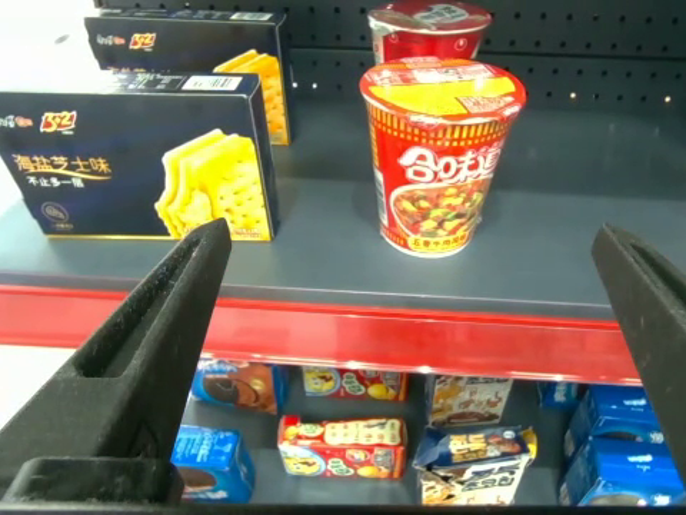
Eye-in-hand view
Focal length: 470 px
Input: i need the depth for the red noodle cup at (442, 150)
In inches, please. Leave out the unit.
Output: 9.3
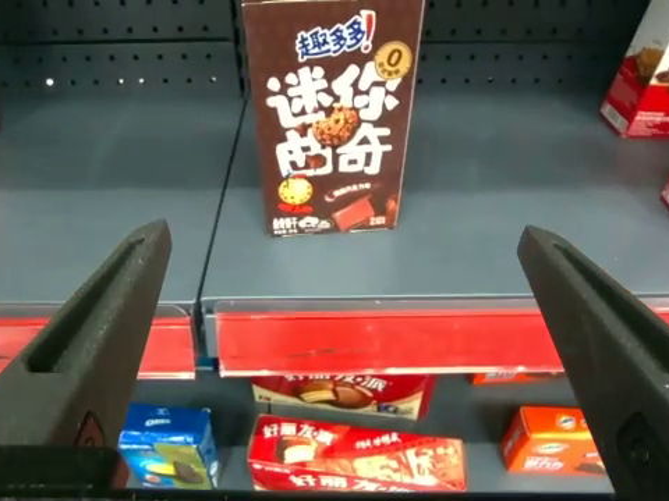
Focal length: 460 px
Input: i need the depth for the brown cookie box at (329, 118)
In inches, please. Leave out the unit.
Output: 9.9
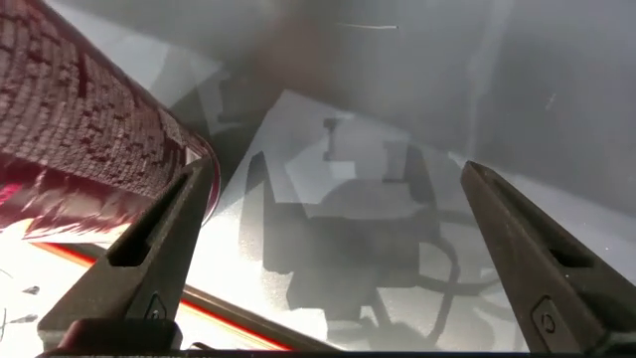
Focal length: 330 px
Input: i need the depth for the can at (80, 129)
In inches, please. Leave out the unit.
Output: 3.3
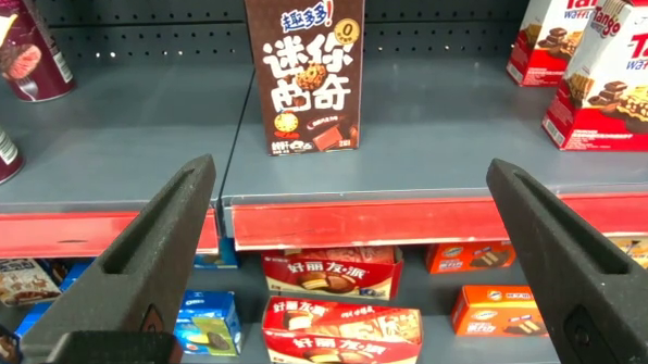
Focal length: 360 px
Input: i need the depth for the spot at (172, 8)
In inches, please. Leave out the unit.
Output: 18.1
